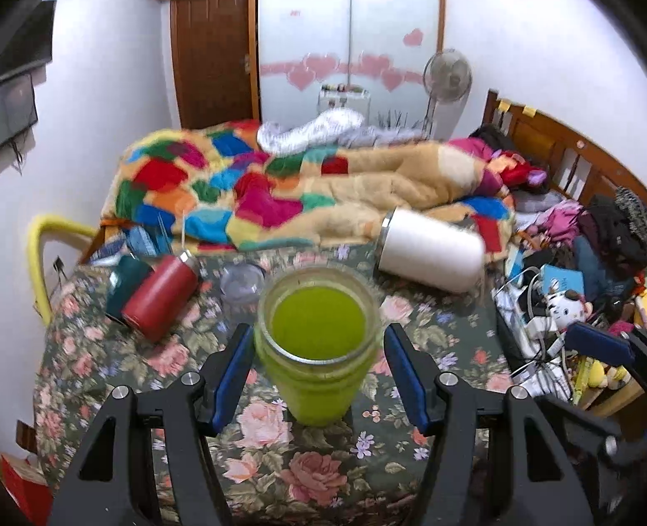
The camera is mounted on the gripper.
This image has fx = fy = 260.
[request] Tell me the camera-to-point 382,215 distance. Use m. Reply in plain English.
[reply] The distance from the camera to point 382,215 is 0.631 m.
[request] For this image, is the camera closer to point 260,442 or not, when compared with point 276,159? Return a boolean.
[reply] True
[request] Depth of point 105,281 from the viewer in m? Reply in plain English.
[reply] Point 105,281 is at a depth of 0.466 m.
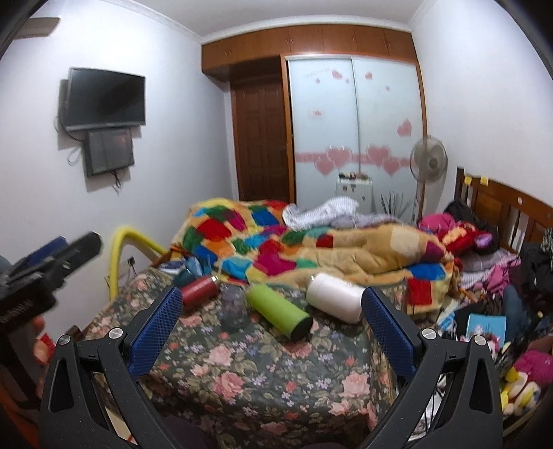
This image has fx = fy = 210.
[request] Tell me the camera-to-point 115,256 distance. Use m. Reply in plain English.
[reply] The distance from the camera to point 115,256 is 1.210 m.
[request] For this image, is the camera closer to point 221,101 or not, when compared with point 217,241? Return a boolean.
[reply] False
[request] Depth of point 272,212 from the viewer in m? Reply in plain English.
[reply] Point 272,212 is at a depth of 1.319 m.
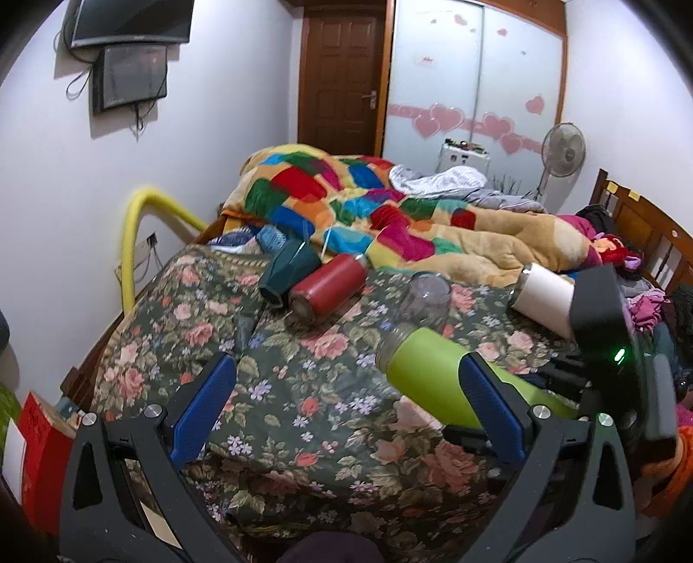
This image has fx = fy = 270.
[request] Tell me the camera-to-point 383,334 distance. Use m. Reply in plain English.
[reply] The distance from the camera to point 383,334 is 0.352 m.
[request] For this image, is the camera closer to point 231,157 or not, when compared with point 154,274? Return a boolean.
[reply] False
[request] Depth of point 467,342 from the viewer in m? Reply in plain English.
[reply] Point 467,342 is at a depth of 0.342 m.
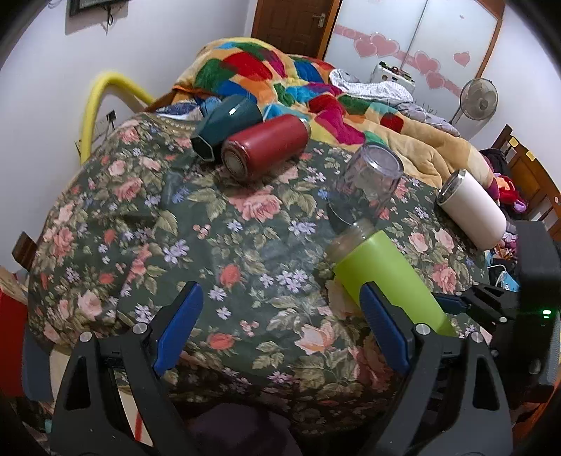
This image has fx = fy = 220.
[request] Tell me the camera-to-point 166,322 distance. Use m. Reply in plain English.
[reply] The distance from the camera to point 166,322 is 0.074 m.
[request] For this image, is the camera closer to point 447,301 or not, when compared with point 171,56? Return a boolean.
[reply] True
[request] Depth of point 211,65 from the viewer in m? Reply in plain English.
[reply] Point 211,65 is at a depth of 0.551 m.
